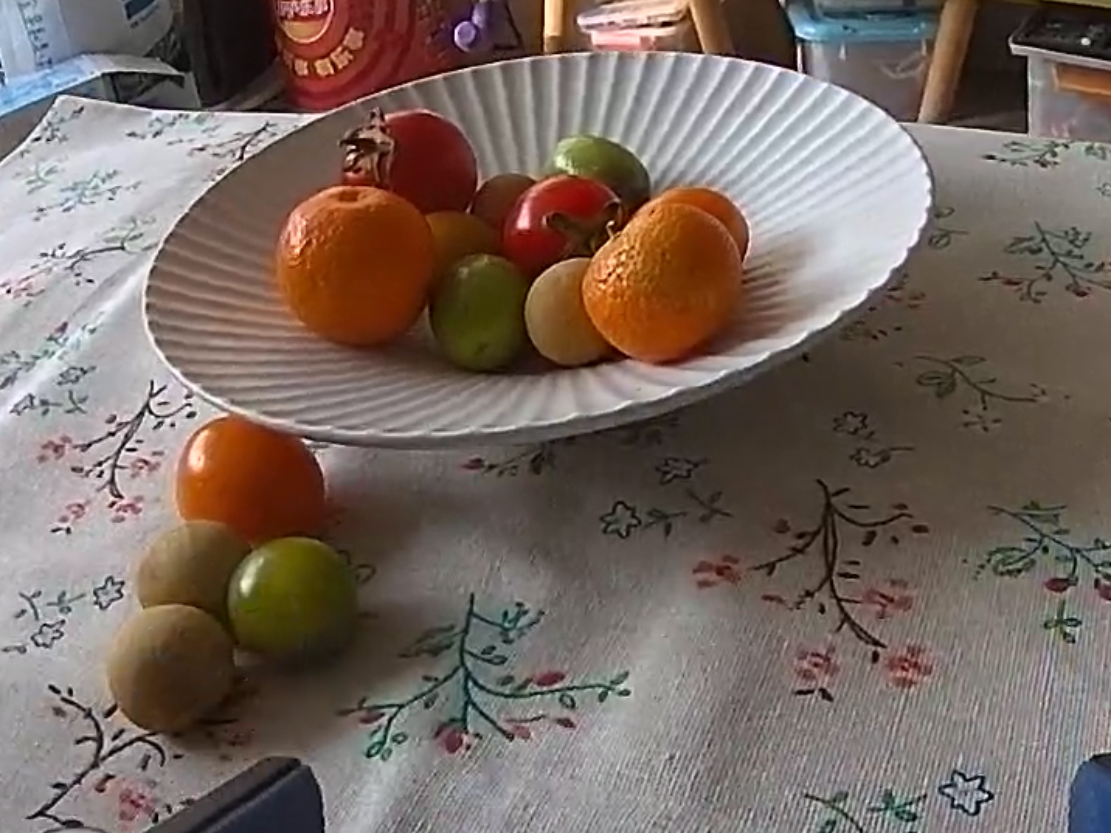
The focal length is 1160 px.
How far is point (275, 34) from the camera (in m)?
1.374
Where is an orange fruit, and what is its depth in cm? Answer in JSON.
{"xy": [356, 258], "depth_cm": 26.7}
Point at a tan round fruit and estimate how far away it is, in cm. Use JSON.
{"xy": [562, 329], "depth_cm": 27.5}
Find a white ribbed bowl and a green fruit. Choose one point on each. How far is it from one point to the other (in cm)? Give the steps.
White ribbed bowl: at (829, 182), depth ≈ 30.8 cm
Green fruit: at (295, 594), depth ≈ 22.0 cm
Gap across the image ≈ 15.7 cm
Depth gap = 30.8 − 22.0 = 8.8 cm
Distance = √(gap across the image² + depth gap²) = √(15.7² + 8.8²) = 18.0 cm
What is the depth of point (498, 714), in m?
0.216
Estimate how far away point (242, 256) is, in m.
0.304
